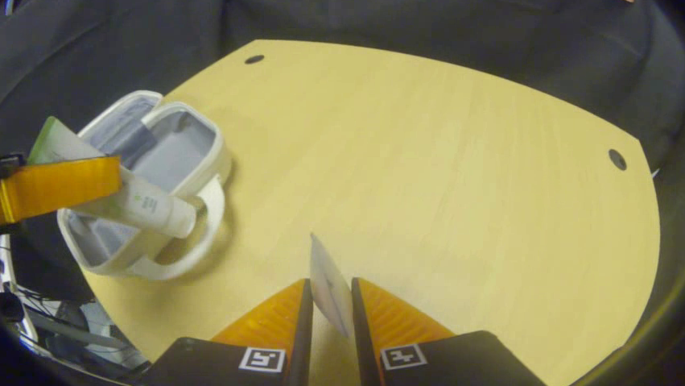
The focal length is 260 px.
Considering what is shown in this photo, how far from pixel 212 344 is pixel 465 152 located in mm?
319

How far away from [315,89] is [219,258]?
331 millimetres

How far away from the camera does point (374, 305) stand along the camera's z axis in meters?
0.12

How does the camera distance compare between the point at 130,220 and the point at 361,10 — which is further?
the point at 361,10

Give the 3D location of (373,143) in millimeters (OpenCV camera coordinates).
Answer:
(39, -69, 316)

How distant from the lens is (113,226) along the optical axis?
0.26m

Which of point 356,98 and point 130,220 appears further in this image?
point 356,98

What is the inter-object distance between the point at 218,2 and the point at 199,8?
97 mm

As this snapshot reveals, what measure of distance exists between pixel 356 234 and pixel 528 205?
0.651 ft

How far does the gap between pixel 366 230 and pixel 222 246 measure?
0.516 feet

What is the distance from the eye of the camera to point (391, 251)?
9.32 inches

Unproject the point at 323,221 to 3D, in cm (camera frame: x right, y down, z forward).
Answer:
(-2.0, 3.3, 26.4)

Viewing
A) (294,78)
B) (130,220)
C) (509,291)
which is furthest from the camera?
(294,78)

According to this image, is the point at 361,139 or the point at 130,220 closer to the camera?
the point at 130,220

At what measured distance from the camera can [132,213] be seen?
14.8cm

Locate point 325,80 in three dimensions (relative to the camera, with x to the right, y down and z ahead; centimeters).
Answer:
(-2.9, -22.7, 41.8)

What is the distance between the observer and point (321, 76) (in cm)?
42.8

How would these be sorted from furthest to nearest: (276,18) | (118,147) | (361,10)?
(276,18), (361,10), (118,147)

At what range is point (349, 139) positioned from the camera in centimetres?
32.6

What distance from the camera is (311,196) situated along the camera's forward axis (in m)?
0.28

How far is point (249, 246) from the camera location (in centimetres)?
25.6

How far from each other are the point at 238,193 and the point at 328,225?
0.12 meters

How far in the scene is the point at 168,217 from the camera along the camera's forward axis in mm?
181
